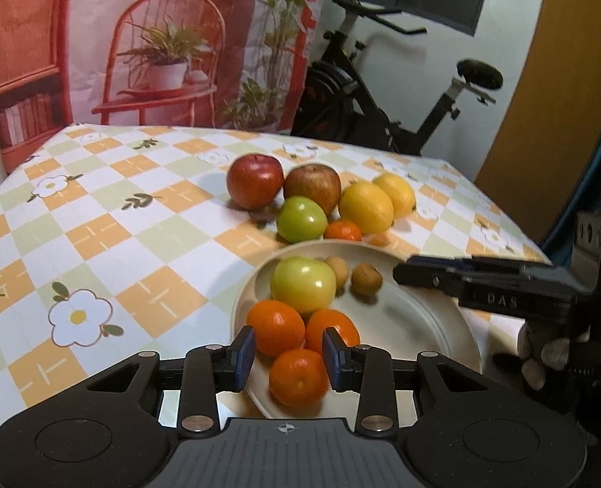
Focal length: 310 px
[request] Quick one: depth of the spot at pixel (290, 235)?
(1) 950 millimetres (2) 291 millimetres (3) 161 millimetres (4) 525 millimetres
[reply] 2
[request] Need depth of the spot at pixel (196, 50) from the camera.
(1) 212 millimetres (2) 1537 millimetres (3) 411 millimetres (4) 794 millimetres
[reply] 4
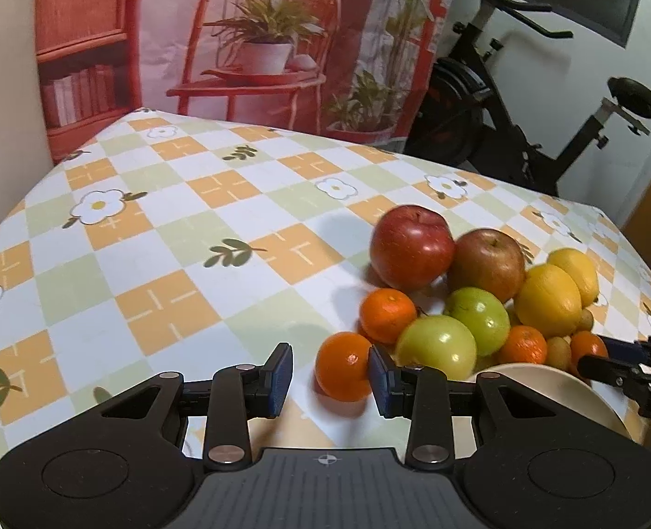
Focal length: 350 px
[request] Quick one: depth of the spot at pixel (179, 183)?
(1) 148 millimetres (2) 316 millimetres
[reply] 2
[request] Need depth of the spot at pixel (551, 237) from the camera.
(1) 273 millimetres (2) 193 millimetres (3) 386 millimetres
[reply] 3
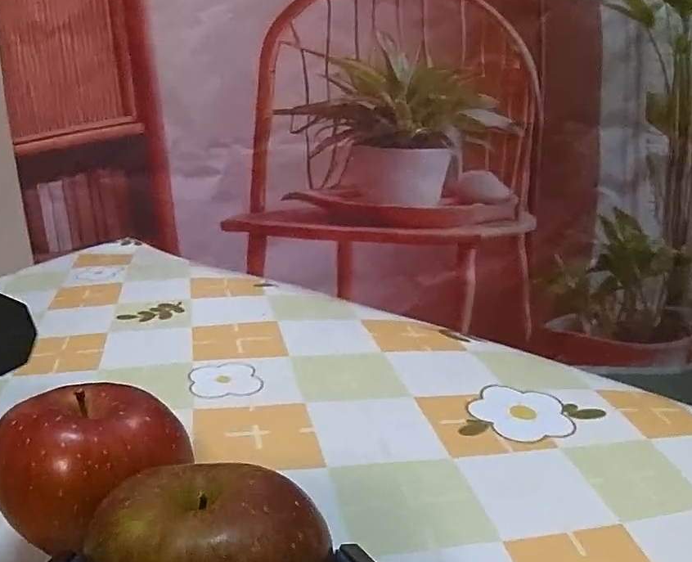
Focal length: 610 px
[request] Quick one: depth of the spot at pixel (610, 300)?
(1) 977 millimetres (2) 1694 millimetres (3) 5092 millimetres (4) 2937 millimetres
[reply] 1
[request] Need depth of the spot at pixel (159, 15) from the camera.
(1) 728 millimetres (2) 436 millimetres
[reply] 1
